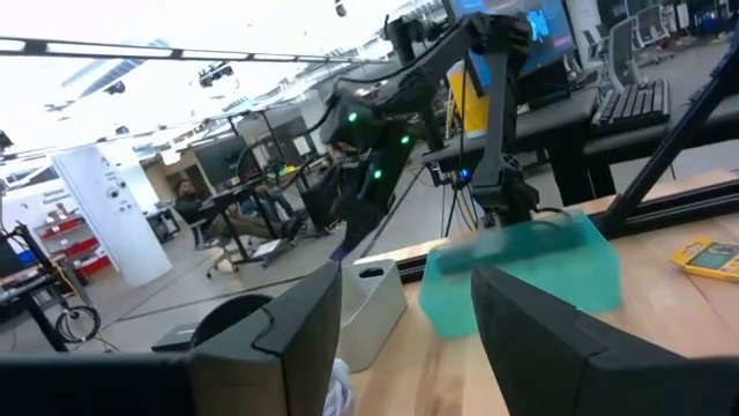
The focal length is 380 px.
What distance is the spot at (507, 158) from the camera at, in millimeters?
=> It's about 632 mm away.
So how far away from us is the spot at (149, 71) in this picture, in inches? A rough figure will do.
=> The camera is 160 in from the spot at (149, 71).
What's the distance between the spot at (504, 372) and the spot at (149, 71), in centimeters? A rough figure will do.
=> approx 494 cm
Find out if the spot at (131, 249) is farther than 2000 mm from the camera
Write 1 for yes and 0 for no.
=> 1
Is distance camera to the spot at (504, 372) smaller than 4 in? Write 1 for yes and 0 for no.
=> 1
